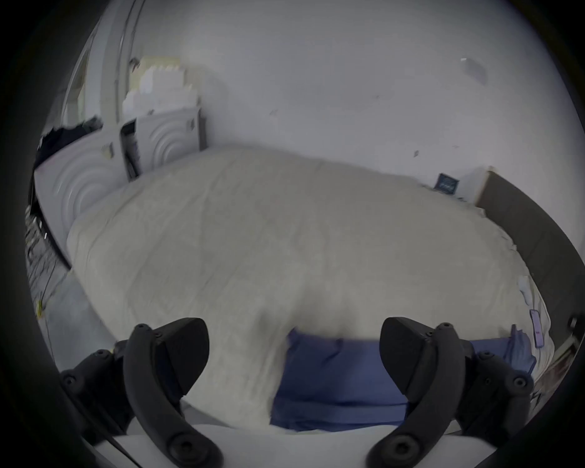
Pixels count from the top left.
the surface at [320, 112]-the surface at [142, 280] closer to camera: The surface at [142, 280].
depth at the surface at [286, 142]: 1128 mm.
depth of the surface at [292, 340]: 240 mm.
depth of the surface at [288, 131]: 1080 mm.
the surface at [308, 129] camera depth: 1033 mm.
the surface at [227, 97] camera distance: 1024 mm.
